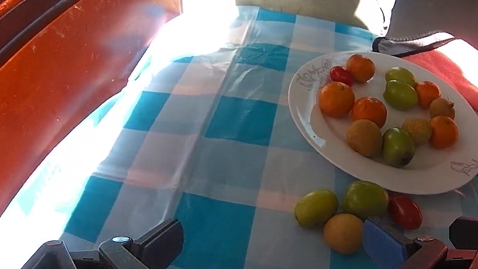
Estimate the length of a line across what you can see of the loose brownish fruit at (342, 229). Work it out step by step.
Real span ≈ 2.7 cm
Opposite edges: (341, 254), (344, 213)
Span in pixels = √((344 - 341)² + (254 - 213)²) = 41 px
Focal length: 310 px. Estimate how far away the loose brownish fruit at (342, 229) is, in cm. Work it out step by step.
Depth = focal length × real span / span in pixels = 310 × 2.7 / 41 = 20.4 cm
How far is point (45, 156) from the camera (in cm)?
21.2
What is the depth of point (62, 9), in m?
0.194
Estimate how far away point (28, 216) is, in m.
0.192
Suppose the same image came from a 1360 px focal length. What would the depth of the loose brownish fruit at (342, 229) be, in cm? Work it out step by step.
Depth = focal length × real span / span in pixels = 1360 × 2.7 / 41 = 89.6 cm
